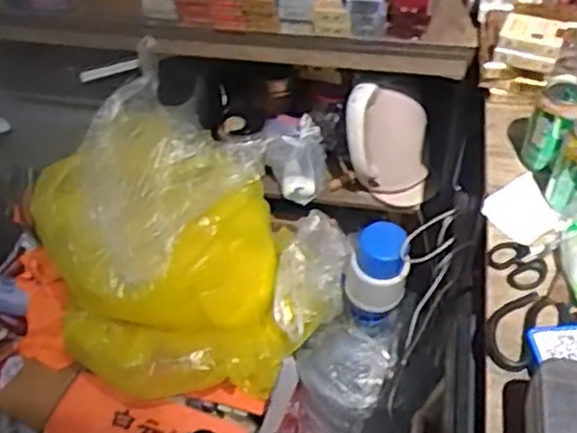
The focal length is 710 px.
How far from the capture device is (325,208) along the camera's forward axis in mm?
1459

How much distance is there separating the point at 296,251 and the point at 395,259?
212 millimetres

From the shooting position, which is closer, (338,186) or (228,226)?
(228,226)

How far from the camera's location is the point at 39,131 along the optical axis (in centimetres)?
145.5

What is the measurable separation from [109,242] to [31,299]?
494 millimetres

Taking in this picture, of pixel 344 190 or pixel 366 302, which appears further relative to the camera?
pixel 344 190

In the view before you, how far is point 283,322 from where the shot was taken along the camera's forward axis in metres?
1.206

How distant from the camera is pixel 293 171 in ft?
4.596

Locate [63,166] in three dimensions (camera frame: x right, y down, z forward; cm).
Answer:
(-41.3, -9.2, 128.8)

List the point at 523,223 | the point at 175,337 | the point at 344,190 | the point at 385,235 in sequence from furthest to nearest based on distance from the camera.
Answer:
the point at 344,190 → the point at 175,337 → the point at 385,235 → the point at 523,223

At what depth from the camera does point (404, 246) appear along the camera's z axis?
3.581 feet

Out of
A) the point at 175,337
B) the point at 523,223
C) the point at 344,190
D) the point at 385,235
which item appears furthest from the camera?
the point at 344,190

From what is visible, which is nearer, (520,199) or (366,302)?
(520,199)

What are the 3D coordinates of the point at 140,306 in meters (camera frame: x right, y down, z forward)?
(-0.259, 0.156, 1.229)

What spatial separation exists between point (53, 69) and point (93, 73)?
9.3 centimetres

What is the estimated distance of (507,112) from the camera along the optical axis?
100.6 cm

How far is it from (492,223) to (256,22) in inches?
21.05

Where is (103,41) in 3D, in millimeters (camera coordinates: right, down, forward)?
(-335, -316, 1275)

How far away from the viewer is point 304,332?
3.995ft

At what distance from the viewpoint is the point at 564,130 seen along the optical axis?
85.8 centimetres

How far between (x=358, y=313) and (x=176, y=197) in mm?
381

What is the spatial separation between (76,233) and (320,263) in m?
0.422

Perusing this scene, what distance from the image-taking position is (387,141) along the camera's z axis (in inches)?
51.57
